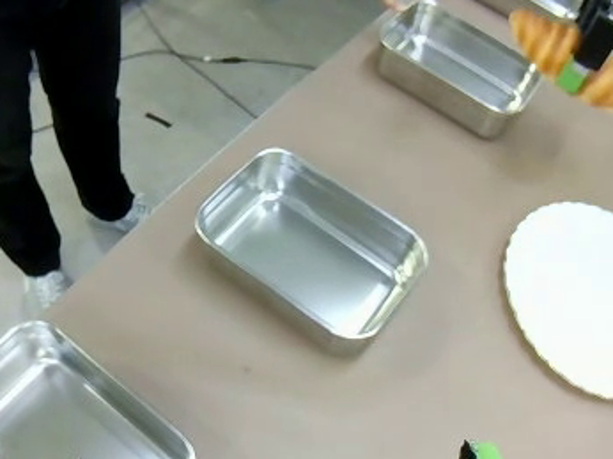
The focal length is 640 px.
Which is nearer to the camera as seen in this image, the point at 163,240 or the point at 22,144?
the point at 163,240

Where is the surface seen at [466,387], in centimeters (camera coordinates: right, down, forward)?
(14.5, 13.7, 55.0)

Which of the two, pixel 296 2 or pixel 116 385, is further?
pixel 296 2

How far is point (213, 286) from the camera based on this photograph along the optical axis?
569 millimetres

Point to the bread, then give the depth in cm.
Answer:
(541, 38), 58.1 cm

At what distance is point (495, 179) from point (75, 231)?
123.6 cm

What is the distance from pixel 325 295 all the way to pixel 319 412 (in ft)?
0.360

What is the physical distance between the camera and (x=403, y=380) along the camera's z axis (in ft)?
1.788

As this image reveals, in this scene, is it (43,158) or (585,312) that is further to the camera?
(43,158)

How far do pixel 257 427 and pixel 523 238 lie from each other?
332 millimetres

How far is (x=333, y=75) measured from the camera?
747mm

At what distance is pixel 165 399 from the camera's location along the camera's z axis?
0.504m

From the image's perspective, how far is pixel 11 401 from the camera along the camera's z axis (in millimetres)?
476

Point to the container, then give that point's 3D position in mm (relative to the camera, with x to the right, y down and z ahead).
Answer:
[438,89], at (151, -159, 710)

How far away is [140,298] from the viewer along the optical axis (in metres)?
0.551

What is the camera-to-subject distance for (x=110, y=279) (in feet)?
1.823

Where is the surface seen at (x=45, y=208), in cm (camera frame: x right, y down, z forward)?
(-55.8, -5.4, 130.4)

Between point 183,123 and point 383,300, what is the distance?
1415 millimetres

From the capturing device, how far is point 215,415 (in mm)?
503
